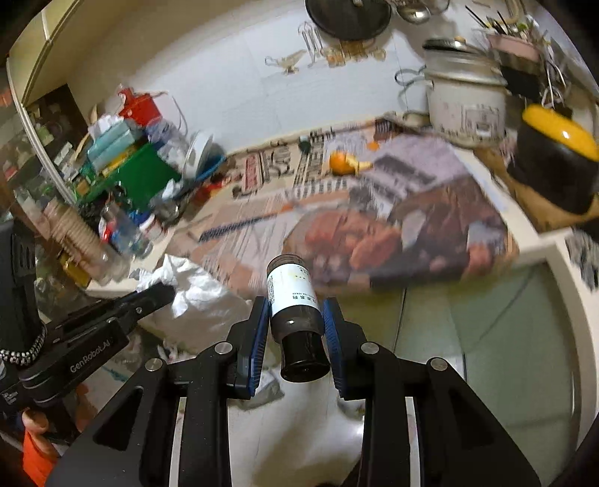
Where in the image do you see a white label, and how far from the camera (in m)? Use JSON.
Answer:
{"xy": [294, 299], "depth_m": 0.113}

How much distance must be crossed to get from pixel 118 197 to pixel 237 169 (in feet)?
1.366

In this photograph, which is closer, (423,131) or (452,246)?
(452,246)

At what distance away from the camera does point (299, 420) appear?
31.00 inches

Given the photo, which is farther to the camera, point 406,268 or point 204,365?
point 406,268

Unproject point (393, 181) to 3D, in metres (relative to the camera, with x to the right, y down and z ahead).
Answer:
(0.210, -0.140, 0.435)

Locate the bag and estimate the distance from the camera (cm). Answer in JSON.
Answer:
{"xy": [195, 284], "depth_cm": 16.1}

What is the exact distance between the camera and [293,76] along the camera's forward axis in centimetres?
56.3

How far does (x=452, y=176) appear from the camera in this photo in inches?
15.21

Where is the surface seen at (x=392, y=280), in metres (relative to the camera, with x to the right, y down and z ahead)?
(0.142, 0.046, 0.308)

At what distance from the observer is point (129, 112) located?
1.845 feet

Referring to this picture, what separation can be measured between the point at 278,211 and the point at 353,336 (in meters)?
0.419

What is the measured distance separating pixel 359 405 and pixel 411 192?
817 millimetres

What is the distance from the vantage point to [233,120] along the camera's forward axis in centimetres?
68.9

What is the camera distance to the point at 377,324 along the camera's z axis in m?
0.468

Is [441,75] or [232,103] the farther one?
[232,103]

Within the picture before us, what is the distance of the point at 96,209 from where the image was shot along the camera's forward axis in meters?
0.559

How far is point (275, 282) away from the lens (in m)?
0.127

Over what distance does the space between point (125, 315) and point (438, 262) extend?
0.357m
